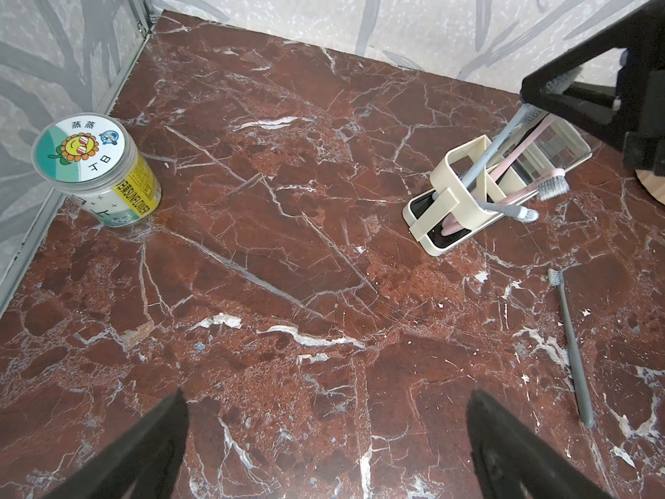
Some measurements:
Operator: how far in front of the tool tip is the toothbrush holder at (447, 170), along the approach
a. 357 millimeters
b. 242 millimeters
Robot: b.
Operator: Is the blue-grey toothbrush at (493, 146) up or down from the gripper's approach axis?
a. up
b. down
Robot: a.
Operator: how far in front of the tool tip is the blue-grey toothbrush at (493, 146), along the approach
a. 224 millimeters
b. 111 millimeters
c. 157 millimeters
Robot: a.
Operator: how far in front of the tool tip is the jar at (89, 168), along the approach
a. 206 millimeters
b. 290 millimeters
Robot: a.
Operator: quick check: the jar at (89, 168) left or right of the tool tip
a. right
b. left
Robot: b.
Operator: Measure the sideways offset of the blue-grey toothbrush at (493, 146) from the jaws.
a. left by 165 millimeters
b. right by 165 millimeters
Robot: b.
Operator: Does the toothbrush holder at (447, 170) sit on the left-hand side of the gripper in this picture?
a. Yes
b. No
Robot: b.
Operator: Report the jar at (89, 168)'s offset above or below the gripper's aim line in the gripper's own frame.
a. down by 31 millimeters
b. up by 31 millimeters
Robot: b.
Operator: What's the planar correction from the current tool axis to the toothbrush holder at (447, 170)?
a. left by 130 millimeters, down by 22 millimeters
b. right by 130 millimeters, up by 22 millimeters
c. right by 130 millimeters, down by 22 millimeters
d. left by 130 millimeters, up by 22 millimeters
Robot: b.
